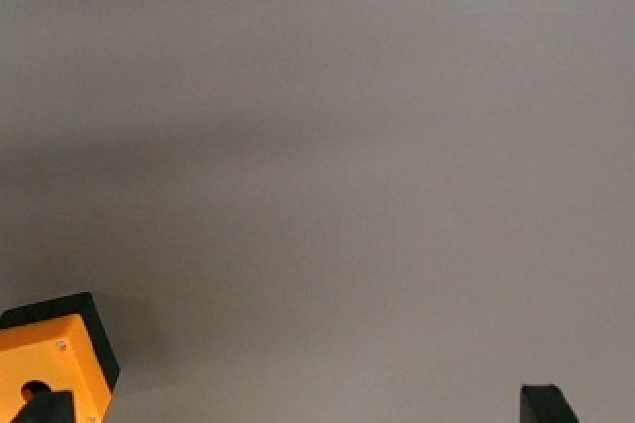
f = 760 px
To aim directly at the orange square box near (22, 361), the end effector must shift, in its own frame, down.
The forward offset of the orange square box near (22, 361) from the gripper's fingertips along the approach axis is 34.8 centimetres.
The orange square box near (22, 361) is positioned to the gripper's left.
